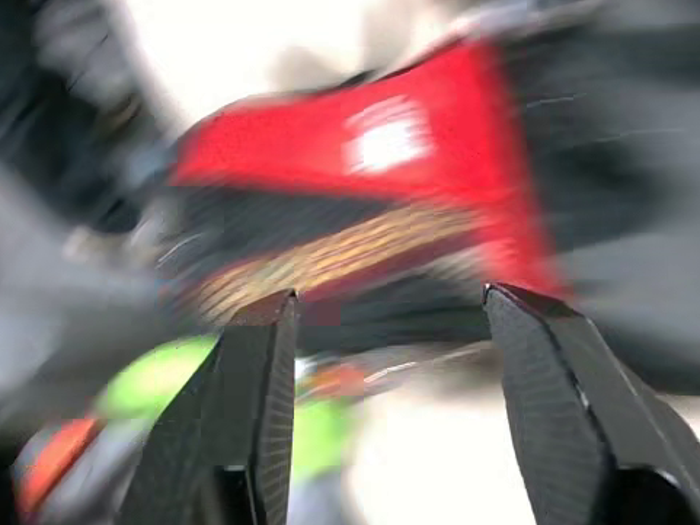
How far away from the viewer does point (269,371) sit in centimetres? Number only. 7.4
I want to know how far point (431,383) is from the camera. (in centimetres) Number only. 21.0
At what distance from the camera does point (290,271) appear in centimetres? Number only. 21.9
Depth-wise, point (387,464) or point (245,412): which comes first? point (245,412)
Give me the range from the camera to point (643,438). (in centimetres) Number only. 6.5
